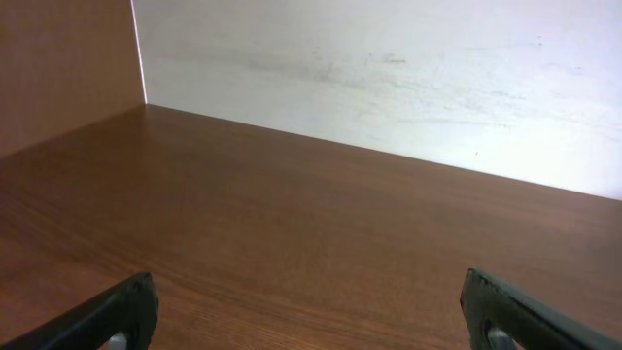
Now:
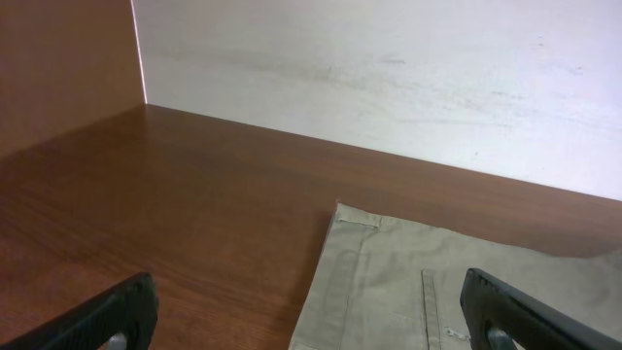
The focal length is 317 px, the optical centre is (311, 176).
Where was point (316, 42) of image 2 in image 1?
[316, 42]
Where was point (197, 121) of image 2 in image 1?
[197, 121]
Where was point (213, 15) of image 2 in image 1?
[213, 15]
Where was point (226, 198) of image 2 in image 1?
[227, 198]
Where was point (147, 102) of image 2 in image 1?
[147, 102]
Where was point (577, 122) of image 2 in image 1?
[578, 121]
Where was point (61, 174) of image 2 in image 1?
[61, 174]
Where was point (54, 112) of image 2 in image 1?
[54, 112]
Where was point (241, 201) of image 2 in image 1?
[241, 201]
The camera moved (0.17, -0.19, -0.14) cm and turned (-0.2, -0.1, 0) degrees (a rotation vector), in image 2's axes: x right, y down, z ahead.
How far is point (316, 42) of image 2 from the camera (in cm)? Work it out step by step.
Match in image 1: (316, 42)
Lens distortion: small
With the camera's turn undone = (316, 42) rotated by (0.2, 0.1, 0) degrees = (317, 41)
Parallax in x = 317 - 316 = 1 px, too small to triangulate
Depth ≈ 56.7 cm
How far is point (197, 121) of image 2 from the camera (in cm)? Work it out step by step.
Match in image 1: (197, 121)
Lens distortion: small
With the camera's turn undone = (197, 121) rotated by (0.2, 0.1, 0) degrees = (198, 120)
Parallax in x = 198 - 197 = 1 px, too small to triangulate
Depth ≈ 65.9 cm
